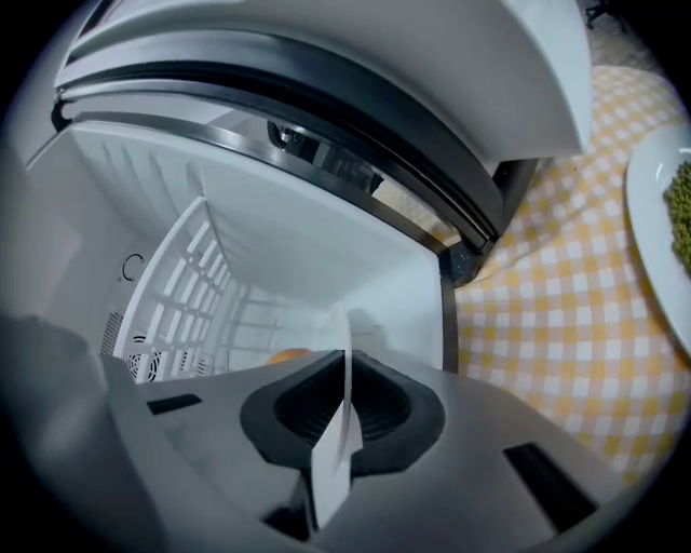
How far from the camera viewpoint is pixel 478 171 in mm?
66

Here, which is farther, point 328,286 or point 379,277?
point 328,286

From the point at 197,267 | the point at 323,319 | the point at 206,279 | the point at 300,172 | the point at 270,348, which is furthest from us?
the point at 323,319

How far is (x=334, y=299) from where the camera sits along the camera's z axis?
22.0 centimetres

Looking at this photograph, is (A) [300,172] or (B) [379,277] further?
(B) [379,277]

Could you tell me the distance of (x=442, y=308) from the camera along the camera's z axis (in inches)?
4.33

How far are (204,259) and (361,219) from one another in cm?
14.0

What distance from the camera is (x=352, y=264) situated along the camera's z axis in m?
0.139

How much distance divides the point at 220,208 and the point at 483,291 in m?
0.217

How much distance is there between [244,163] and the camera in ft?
0.230

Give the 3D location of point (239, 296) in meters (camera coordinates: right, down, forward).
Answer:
(-0.167, 0.037, 0.225)

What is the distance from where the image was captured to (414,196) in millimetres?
79

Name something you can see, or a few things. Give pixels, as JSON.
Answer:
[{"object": "white wire rack", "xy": [178, 285]}, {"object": "checked cloth", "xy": [551, 313]}]

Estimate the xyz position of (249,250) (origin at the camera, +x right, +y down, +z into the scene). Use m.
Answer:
(-0.091, -0.022, 0.140)

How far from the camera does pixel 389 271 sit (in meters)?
0.146

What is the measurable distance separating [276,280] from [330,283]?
72 millimetres

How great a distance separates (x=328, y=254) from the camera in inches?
5.16

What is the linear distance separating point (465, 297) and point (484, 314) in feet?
0.074
